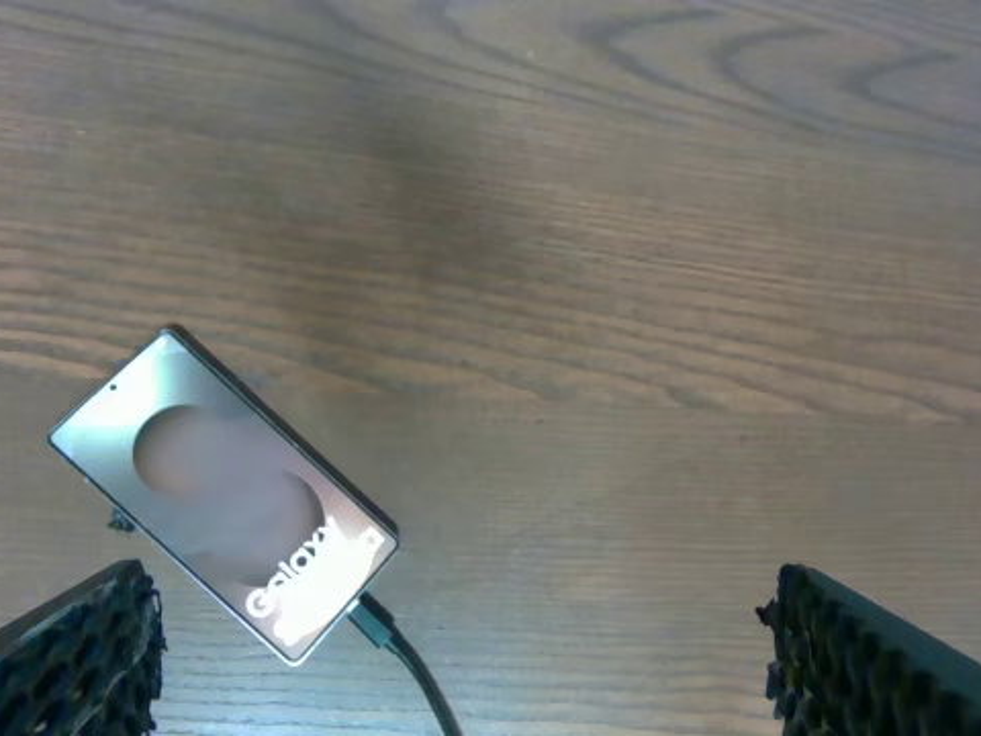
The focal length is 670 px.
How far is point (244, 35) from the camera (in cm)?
39.6
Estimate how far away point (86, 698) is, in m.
0.082
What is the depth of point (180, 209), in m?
0.366
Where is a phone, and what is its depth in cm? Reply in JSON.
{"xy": [180, 446], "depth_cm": 32.9}
